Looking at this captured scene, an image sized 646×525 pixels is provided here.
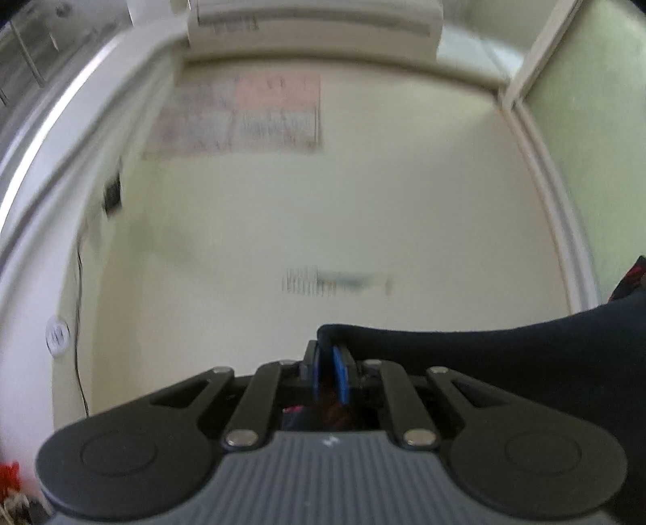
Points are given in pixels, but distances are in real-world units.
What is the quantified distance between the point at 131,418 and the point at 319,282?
0.600 metres

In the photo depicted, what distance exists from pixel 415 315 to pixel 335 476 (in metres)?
0.636

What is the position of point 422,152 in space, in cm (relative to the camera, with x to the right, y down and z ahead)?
(27.1, -36.8, 80.4)

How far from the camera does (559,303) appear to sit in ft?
2.283

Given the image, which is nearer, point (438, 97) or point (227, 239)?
point (227, 239)

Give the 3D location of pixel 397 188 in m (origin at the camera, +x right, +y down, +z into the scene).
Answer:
(0.176, -0.234, 0.753)

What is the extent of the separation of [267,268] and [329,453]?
618 mm

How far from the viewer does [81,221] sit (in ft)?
1.613

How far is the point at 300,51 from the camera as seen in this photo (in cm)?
91.1

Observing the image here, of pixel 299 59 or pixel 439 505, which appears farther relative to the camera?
pixel 299 59

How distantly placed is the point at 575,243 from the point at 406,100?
0.730m

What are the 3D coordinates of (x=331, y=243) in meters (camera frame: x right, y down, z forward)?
(0.002, -0.078, 0.686)

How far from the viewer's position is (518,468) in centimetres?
4.2

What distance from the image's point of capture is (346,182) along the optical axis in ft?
2.436

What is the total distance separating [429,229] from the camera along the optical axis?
72.3 centimetres

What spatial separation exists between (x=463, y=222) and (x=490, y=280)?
0.557 ft

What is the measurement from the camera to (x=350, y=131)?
0.804m

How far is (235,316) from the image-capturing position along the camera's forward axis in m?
0.618

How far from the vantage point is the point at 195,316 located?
1.998 feet

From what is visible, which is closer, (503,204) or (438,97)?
(503,204)

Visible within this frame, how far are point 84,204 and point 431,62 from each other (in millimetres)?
1259
